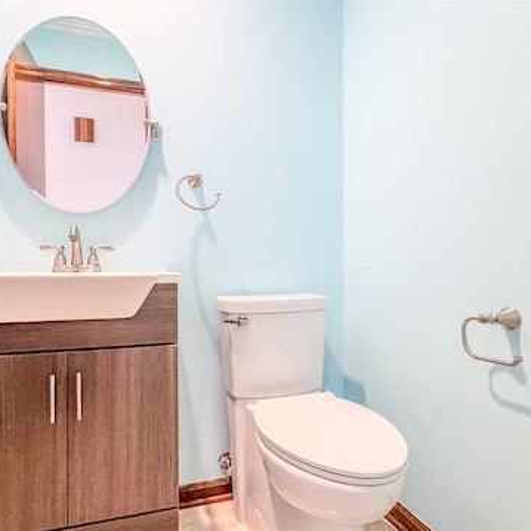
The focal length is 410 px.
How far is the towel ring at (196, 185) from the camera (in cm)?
150.0
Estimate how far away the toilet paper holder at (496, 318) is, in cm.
102.7
